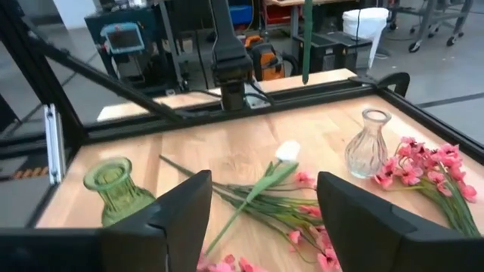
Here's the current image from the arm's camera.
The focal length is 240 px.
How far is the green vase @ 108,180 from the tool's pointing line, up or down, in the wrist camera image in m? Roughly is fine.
down: 0.08 m
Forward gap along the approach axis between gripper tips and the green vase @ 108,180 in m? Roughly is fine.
roughly 0.13 m
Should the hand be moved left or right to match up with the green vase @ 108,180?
left
